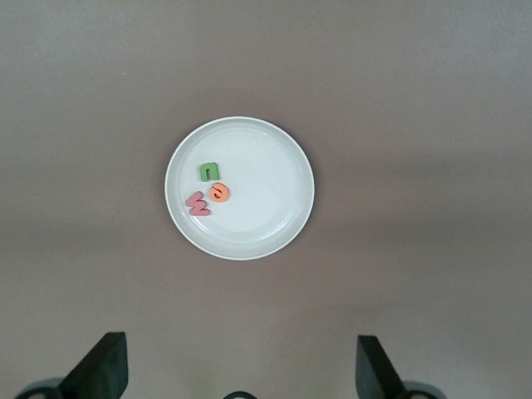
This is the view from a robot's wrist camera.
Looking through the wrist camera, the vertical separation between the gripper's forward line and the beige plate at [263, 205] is 0.9cm up.
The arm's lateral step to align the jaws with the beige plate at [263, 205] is 0.5cm to the right.
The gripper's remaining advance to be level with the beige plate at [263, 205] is 38.8cm.
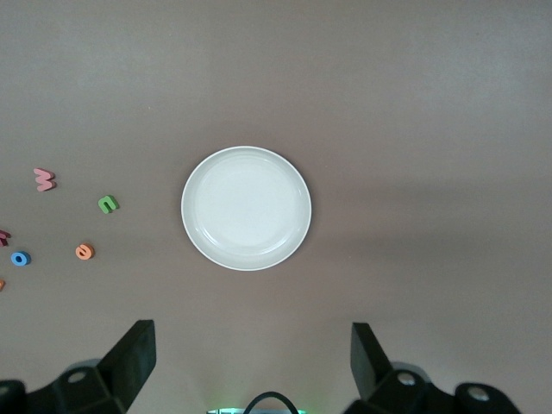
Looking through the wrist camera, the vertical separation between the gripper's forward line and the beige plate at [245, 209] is 1.6cm up.
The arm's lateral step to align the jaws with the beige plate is 3.8cm to the left.
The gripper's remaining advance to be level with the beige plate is 37.1cm.
